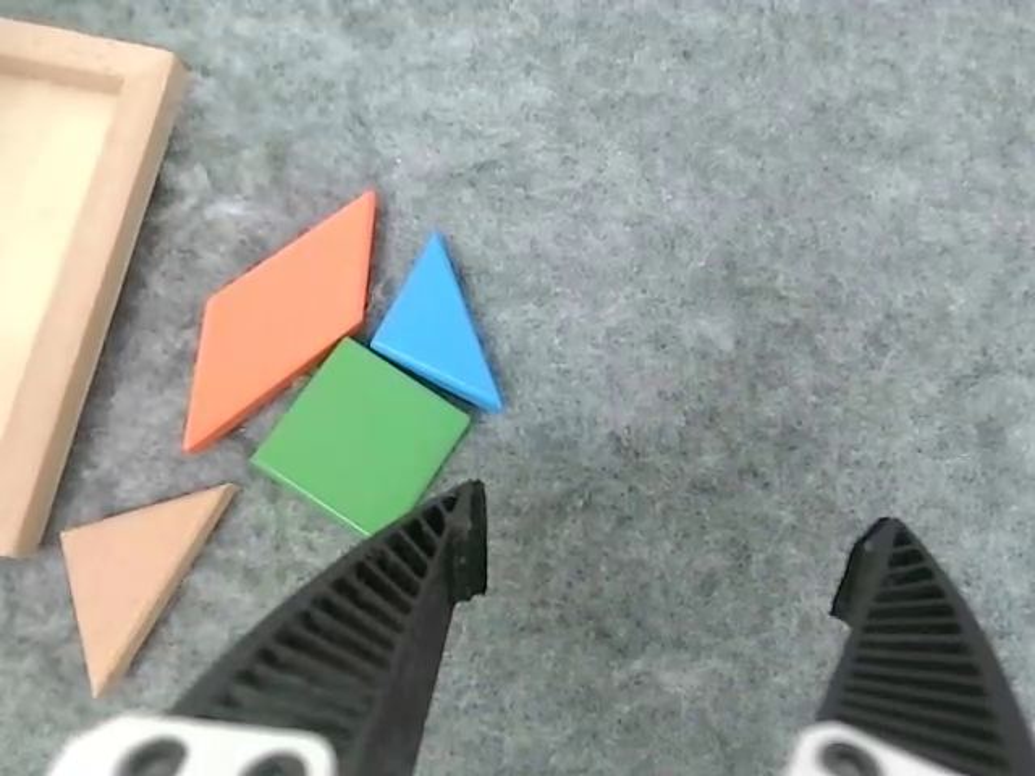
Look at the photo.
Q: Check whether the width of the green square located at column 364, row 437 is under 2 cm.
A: no
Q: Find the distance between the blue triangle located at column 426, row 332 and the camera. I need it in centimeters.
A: 17.5 cm
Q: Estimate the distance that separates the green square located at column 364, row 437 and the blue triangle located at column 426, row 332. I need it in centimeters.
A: 2.9 cm
